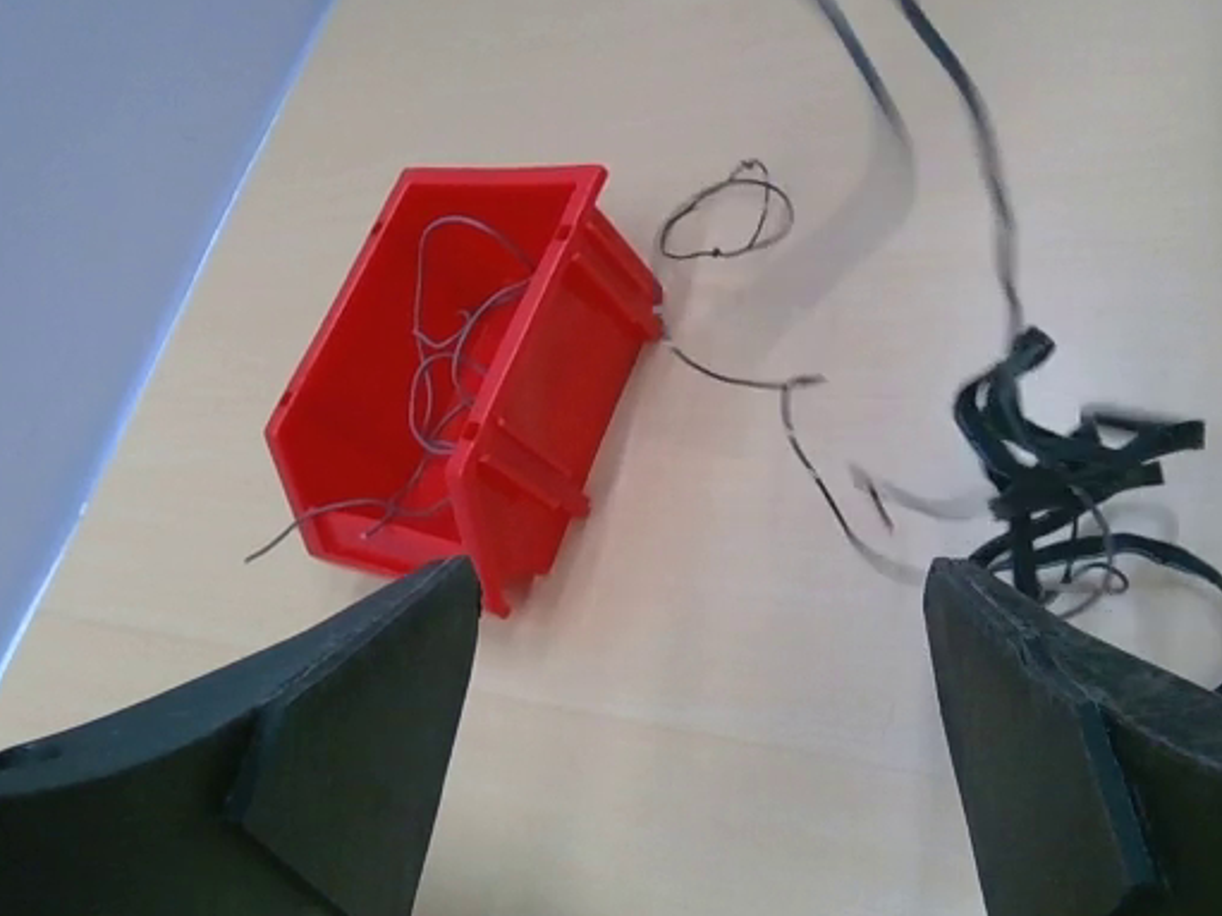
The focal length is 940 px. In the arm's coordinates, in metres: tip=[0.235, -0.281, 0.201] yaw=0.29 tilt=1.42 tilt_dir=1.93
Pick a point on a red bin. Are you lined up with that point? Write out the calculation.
Red bin: at (381, 505)
Going straight down, the gripper lands at: (967, 783)
Offset right in the picture: about -0.238 m
Offset up in the picture: about 0.135 m
Picture right, in the arm's axes = (cos(yaw), sin(yaw)) = (cos(0.29), sin(0.29)) = (0.958, 0.286)
Picture up, in the arm's axes = (-sin(yaw), cos(yaw)) = (-0.286, 0.958)
Move = offset right * picture right + offset up * picture up = -0.238 * (0.958, 0.286) + 0.135 * (-0.286, 0.958) = (-0.267, 0.061) m
Goal = tip + move = (0.235, -0.281) + (-0.267, 0.061) = (-0.032, -0.220) m
Length of the move = sqrt((-0.267)^2 + 0.061^2) = 0.274 m
Lined up (within 0.02 m)? 0.274 >= 0.02, so no
